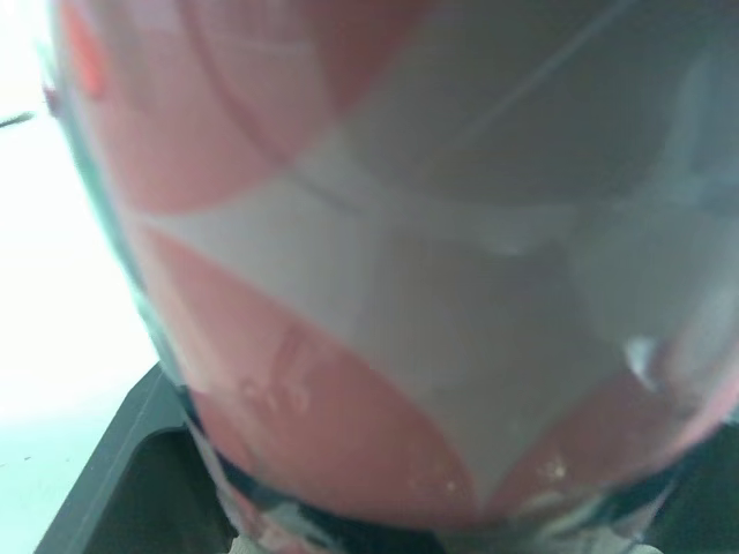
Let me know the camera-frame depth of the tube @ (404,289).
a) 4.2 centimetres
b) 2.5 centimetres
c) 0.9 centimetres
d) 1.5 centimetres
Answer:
a
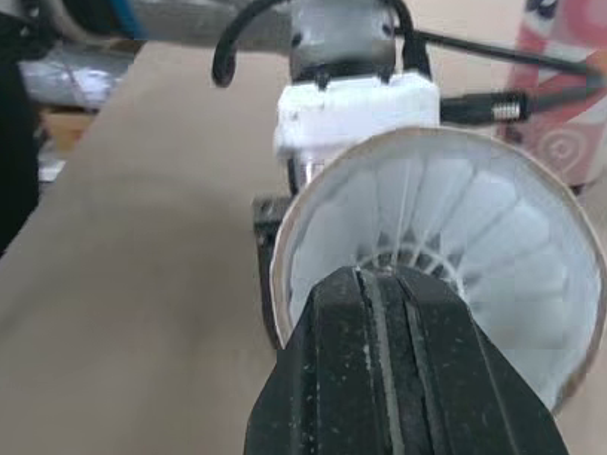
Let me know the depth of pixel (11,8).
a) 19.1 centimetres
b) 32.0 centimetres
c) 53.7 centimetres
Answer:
b
